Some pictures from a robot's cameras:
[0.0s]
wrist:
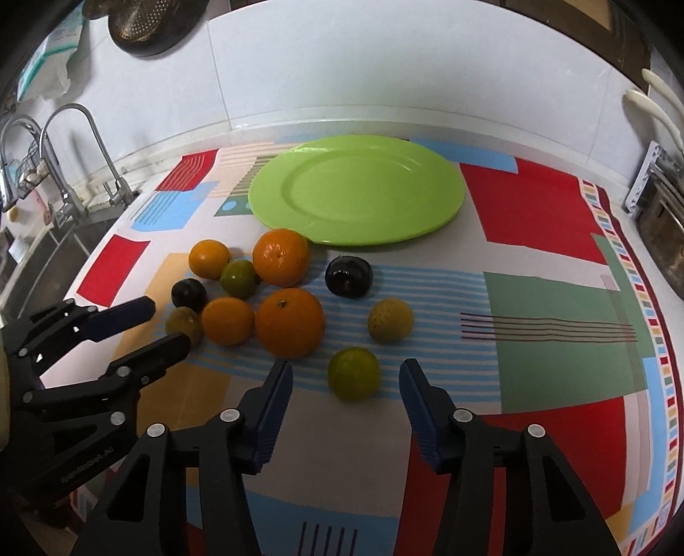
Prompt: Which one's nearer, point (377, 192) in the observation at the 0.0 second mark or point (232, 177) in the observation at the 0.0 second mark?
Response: That's point (377, 192) in the observation at the 0.0 second mark.

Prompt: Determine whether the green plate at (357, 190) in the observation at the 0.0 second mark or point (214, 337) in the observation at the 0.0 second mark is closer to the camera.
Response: Point (214, 337) in the observation at the 0.0 second mark.

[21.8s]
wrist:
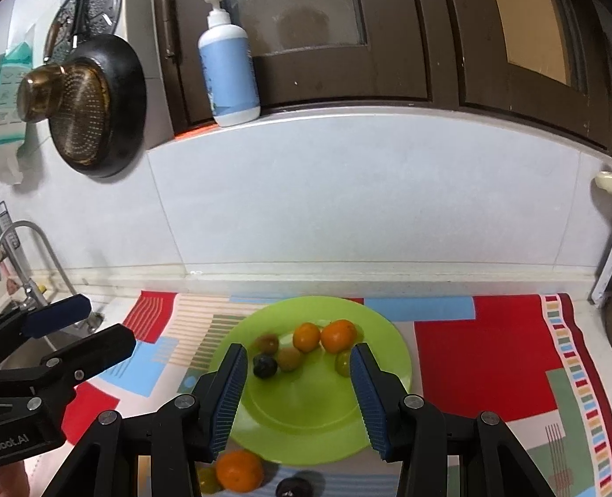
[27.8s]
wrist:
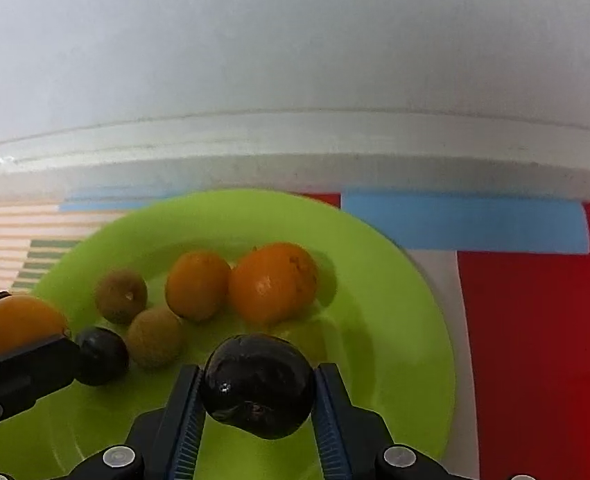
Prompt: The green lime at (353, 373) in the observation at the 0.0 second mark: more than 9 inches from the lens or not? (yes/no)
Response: no

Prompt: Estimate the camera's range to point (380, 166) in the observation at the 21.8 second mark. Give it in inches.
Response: About 11 inches.

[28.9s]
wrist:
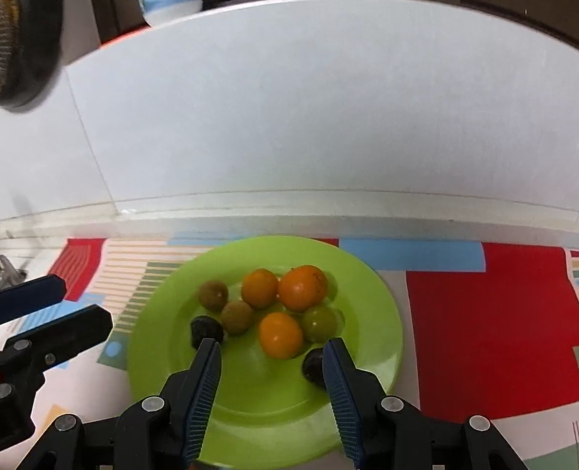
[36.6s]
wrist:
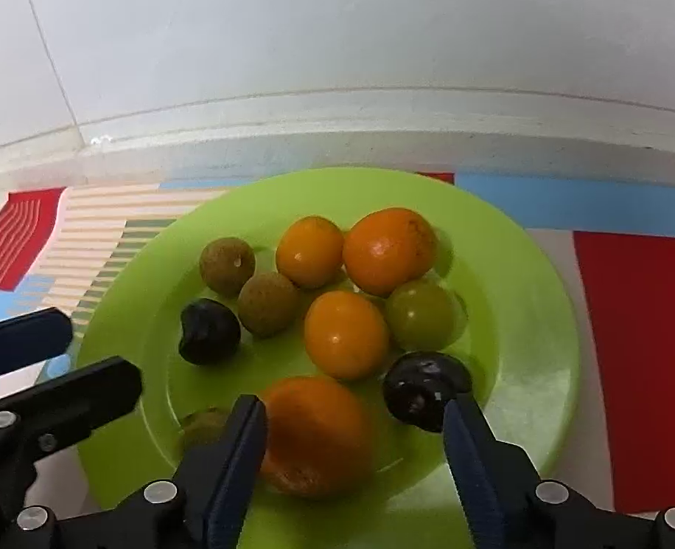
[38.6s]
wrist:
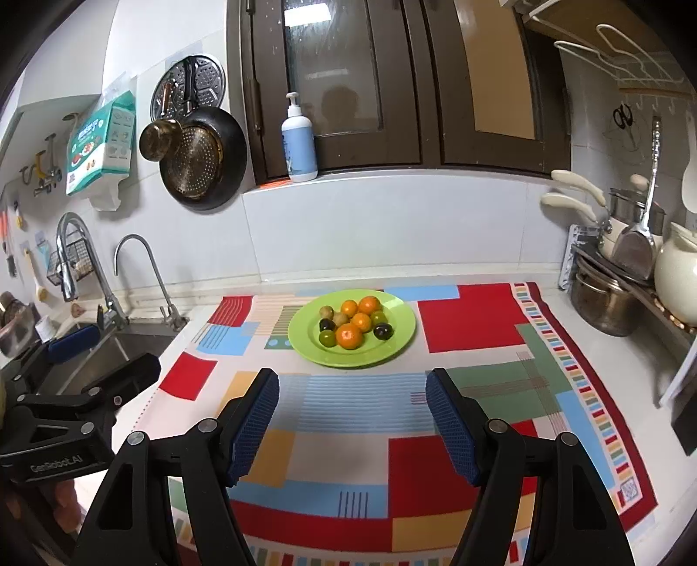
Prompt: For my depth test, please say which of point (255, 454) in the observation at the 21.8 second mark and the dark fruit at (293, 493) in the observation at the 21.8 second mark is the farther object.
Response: Point (255, 454) in the observation at the 21.8 second mark is further.

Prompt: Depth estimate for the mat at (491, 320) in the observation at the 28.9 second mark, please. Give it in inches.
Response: Close to 9 inches.

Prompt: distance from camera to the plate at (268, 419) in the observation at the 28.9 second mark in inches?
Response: About 7 inches from the camera.

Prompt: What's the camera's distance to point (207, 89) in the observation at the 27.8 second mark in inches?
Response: Point (207, 89) in the observation at the 27.8 second mark sits about 9 inches away.

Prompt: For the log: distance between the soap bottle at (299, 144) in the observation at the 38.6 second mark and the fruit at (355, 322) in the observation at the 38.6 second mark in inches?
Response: The distance is about 14 inches.

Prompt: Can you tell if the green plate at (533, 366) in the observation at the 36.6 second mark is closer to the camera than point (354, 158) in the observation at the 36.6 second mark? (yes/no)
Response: yes

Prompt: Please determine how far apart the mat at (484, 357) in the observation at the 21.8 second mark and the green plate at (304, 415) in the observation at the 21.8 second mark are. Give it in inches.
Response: I'd say 9 inches.

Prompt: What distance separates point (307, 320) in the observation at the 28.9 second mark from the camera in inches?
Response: The depth is 9 inches.

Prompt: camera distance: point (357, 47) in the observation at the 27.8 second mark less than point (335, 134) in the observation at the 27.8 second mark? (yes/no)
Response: yes

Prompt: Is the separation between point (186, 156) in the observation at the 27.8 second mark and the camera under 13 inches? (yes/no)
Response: yes

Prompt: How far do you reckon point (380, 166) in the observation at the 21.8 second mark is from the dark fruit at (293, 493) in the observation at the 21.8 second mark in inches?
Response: My estimate is 13 inches.

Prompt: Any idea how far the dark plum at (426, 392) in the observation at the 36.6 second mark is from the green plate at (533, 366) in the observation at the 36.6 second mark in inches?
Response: Looks like 2 inches.

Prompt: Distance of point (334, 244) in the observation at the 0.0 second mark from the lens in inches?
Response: I'd say 7 inches.

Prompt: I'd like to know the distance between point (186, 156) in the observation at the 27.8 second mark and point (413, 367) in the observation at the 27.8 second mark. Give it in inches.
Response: roughly 7 inches

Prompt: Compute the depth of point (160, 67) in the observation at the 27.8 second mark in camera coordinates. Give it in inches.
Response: Point (160, 67) in the observation at the 27.8 second mark sits about 9 inches away.

